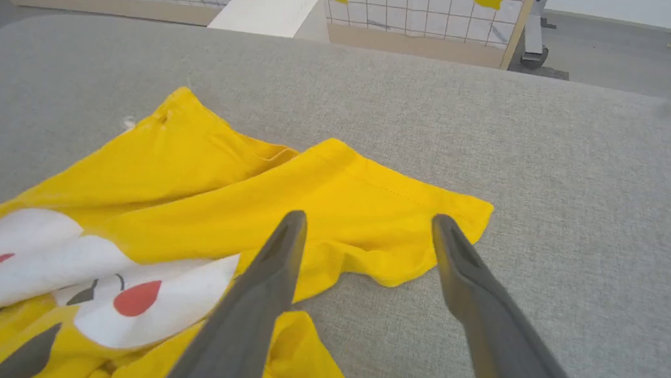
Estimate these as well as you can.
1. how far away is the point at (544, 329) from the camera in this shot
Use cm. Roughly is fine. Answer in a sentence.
The point at (544, 329) has a depth from the camera of 17 centimeters.
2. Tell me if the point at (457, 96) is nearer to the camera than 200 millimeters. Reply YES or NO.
NO
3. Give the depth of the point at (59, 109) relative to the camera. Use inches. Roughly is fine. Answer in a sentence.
The estimated depth of the point at (59, 109) from the camera is 12 inches.
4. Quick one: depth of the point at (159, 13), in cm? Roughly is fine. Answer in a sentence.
The distance from the camera to the point at (159, 13) is 102 centimeters.
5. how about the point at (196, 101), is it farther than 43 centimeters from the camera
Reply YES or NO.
NO
